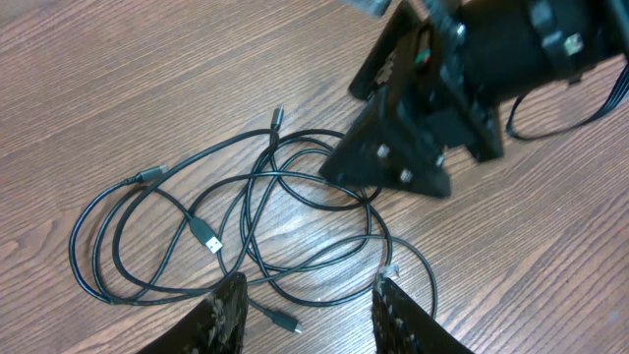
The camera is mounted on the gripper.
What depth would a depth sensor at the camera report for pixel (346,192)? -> 13.7 in
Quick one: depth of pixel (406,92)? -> 5.9 in
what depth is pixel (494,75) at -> 6.0 in
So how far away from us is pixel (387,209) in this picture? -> 13.7 in
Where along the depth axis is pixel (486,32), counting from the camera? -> 5.8 in
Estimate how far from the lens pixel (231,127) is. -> 14.2 in
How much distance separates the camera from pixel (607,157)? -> 14.9 in
